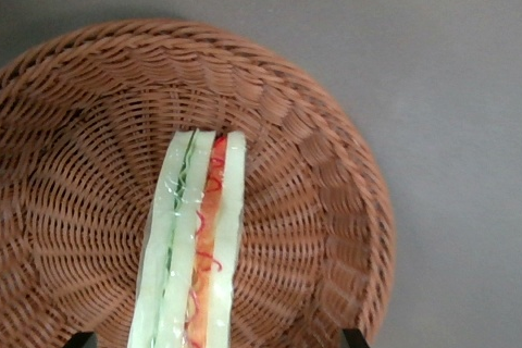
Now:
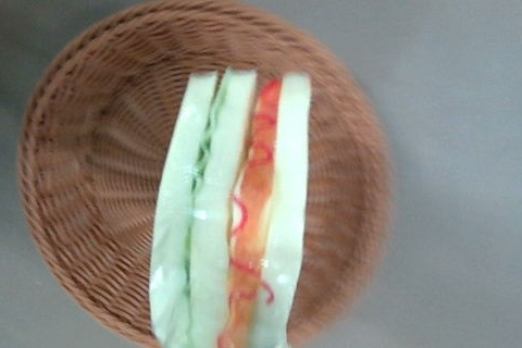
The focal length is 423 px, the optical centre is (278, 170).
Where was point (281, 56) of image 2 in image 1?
[267, 91]
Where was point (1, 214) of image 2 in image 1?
out of view
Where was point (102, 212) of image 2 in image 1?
[42, 273]
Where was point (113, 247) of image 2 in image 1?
[55, 314]
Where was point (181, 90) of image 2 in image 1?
[143, 130]
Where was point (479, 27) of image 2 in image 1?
[482, 63]
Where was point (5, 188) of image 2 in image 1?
out of view
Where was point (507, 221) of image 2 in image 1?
[508, 272]
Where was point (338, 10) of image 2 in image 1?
[329, 39]
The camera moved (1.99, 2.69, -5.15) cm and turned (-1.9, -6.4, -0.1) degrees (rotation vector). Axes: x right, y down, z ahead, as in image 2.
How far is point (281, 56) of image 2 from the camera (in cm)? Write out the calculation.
In image 1: (267, 91)
Lens distortion: small
Corrected for the turn = (267, 91) rotated by (1.9, 6.4, 0.1) degrees = (315, 76)
Shift in x = 315 - 281 = 34 px
Pixels from centre = 315 - 278 = 37 px
Depth = (focal length × move right - pixels from centre × move ahead) / shift = (423 × 1.99 - 37 × (-5.15)) / 34 = (841.77 - (-190.55)) / 34 = 1032.32 / 34 = 30.4 cm
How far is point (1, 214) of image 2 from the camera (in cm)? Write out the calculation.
In image 1: out of view, so can't triangulate
Depth by eye ≈ 40.9 cm
